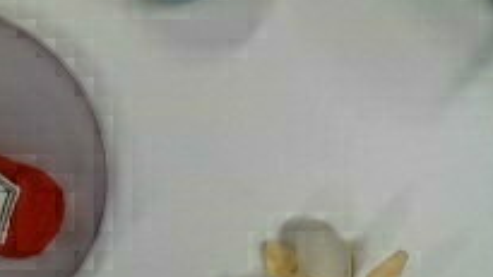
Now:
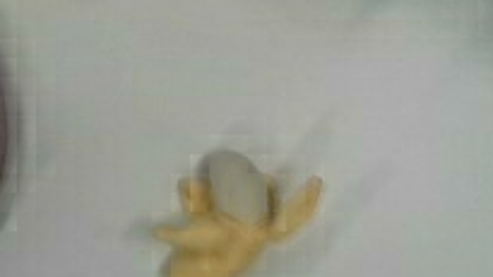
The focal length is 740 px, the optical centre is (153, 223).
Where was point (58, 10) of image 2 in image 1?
out of view
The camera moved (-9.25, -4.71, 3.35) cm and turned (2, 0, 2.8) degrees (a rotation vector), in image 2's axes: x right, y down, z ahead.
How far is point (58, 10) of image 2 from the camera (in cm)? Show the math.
In image 1: out of view, so can't triangulate
Depth ≈ 56.6 cm
